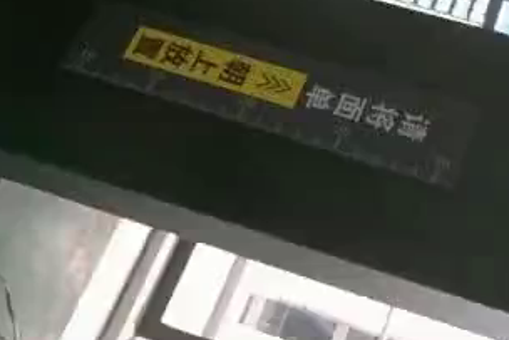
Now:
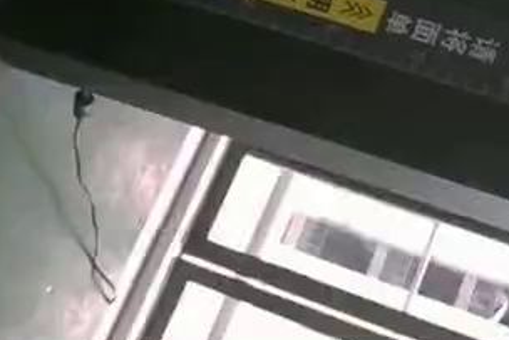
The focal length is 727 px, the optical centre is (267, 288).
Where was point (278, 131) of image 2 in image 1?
[187, 214]
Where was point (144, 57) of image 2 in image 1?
[40, 133]
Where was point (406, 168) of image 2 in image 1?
[328, 255]
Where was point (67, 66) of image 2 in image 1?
out of view
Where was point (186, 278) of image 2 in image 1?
out of view
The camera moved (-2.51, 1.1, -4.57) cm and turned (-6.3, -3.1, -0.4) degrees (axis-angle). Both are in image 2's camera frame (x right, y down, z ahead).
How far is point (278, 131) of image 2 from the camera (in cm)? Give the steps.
Same point in image 1: (187, 214)
Lens distortion: small
Corrected for the turn = (187, 214) rotated by (6.3, 3.1, 0.4) degrees = (226, 132)
Parallax in x = 226 - 278 = -52 px
Pixels from centre = 226 - 267 = -41 px
Depth = (focal length × move right - pixels from centre × move ahead) / parallax = (727 × (-2.51) - (-41) × (-4.57)) / (-52) = (-1824.77 - 187.37) / (-52) = -2012.14 / (-52) = 38.7 cm
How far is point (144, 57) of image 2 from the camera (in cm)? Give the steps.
Same point in image 1: (40, 133)
Lens distortion: small
Corrected for the turn = (40, 133) rotated by (6.3, 3.1, 0.4) degrees = (78, 49)
Parallax in x = 78 - 144 = -66 px
Pixels from centre = 78 - 267 = -189 px
Depth = (focal length × move right - pixels from centre × move ahead) / parallax = (727 × (-2.51) - (-189) × (-4.57)) / (-66) = (-1824.77 - 863.73) / (-66) = -2688.5 / (-66) = 40.7 cm
